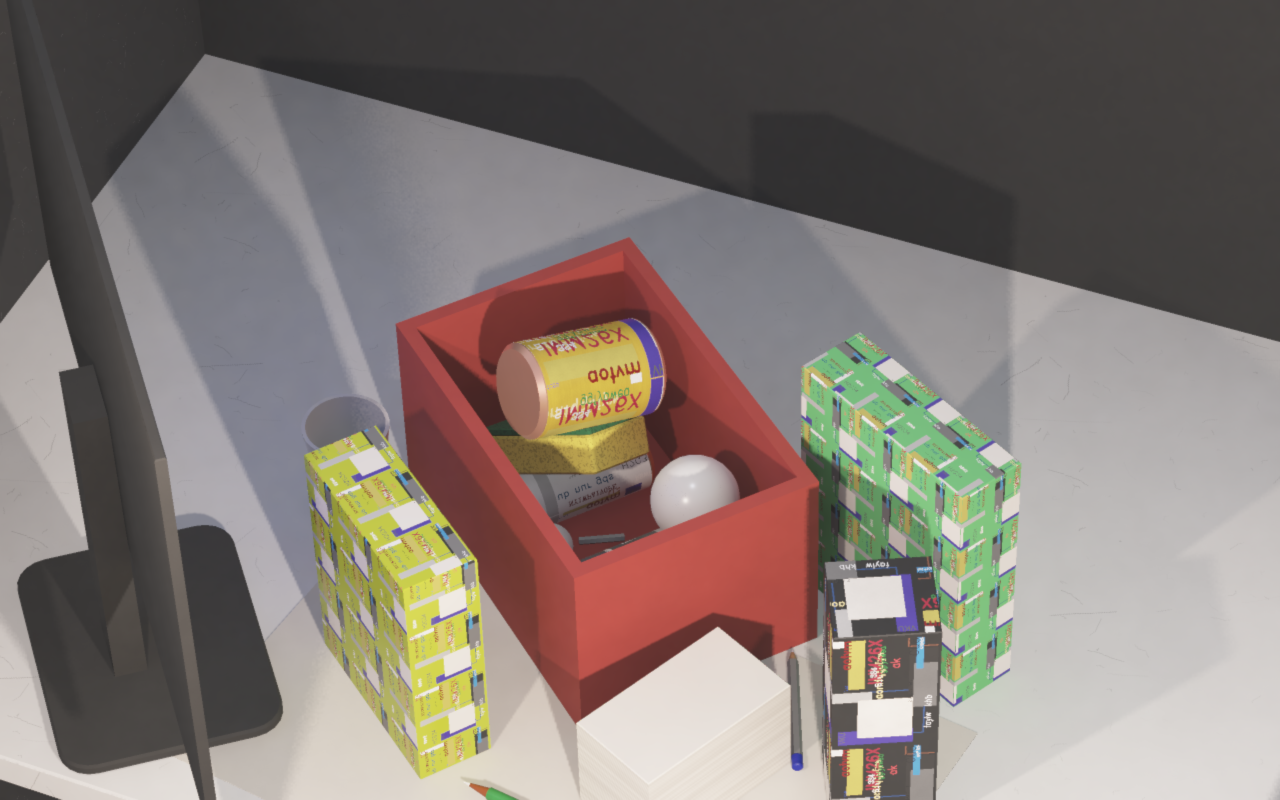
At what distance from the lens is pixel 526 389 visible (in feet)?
10.44

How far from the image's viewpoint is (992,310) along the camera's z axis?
11.426ft

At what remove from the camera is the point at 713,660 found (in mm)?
3103

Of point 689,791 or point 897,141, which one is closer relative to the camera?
point 689,791

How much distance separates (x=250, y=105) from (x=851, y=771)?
0.95 meters

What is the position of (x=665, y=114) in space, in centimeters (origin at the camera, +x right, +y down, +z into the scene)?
(2.1, -23.8, 355.6)

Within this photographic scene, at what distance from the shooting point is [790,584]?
10.417 ft

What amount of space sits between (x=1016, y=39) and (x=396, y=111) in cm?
60.4

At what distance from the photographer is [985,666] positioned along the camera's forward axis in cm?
317.7

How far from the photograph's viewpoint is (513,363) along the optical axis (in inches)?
125.62

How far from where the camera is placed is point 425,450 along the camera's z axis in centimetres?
328.9

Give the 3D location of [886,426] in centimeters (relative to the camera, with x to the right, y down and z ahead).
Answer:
(17.7, 1.9, 307.5)

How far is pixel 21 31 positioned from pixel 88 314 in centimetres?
21.8

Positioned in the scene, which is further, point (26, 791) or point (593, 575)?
point (26, 791)

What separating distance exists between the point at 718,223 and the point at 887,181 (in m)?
0.15

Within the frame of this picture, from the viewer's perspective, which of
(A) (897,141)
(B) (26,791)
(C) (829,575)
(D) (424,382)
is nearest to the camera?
(C) (829,575)

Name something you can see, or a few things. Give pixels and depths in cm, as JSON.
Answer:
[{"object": "box", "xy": [399, 601], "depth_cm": 301.5}, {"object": "monitor", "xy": [120, 510], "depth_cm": 309.0}]

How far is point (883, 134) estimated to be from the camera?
3.47 m
